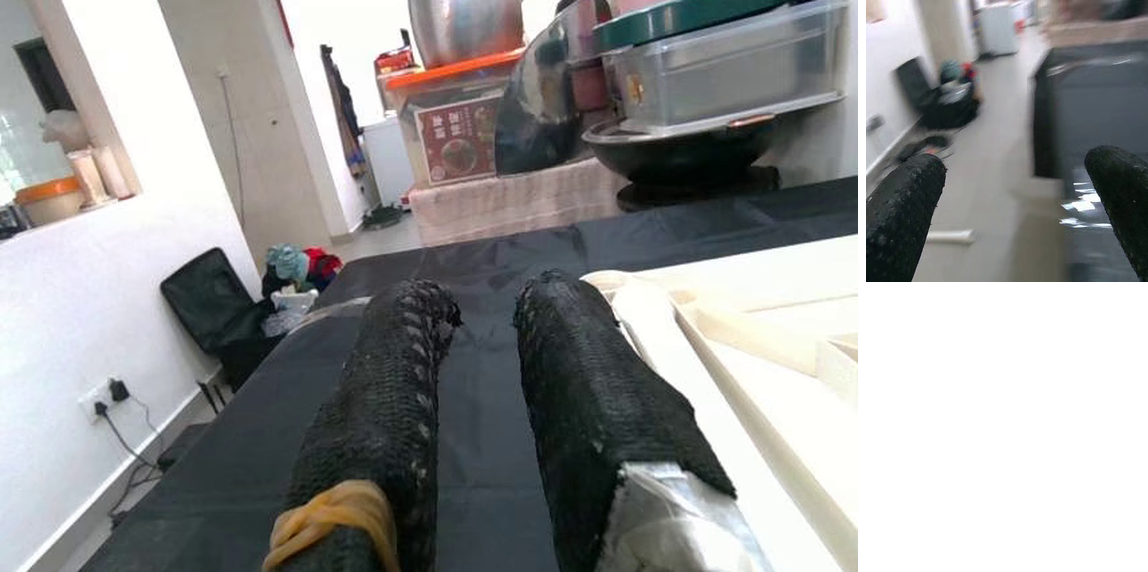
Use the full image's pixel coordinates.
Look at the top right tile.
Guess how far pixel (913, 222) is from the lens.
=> about 7.0 centimeters
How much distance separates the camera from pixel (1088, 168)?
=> about 10.0 centimeters
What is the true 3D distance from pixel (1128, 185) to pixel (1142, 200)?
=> about 0.7 centimeters
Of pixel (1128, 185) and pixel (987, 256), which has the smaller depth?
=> pixel (1128, 185)
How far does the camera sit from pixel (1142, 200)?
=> about 7.0 centimeters
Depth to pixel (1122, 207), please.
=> about 7.8 centimeters
